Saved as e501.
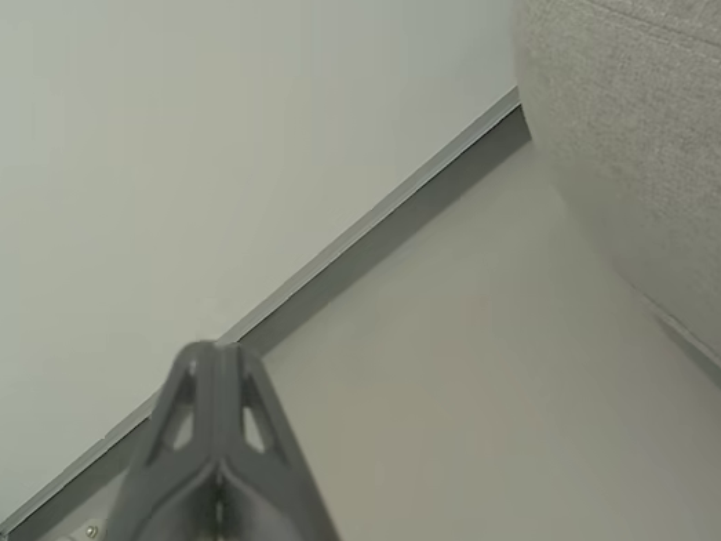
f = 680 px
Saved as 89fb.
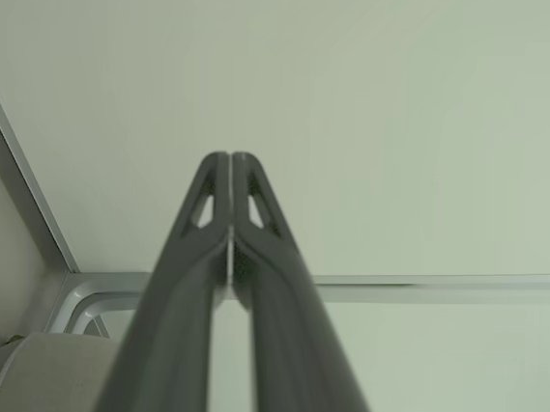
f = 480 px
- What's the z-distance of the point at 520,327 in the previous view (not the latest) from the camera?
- Roughly 64.9 centimeters.
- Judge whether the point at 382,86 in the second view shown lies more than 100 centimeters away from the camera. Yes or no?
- No
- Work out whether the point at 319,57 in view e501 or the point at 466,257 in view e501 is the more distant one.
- The point at 466,257 in view e501 lies farther out.
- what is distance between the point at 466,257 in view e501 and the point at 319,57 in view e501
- It comes to 25.3 centimeters.
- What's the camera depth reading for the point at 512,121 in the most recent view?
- I'd say 65.4 centimeters.
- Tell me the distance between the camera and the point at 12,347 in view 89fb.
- Around 70.4 centimeters.
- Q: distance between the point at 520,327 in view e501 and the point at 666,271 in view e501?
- Somewhere around 29.1 centimeters.
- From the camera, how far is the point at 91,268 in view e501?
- It's roughly 66.0 centimeters from the lens.
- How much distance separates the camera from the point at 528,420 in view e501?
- About 59.3 centimeters.
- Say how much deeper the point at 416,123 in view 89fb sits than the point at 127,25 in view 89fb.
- 10.7 centimeters behind.
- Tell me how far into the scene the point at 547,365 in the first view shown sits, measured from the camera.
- I'd say 61.2 centimeters.
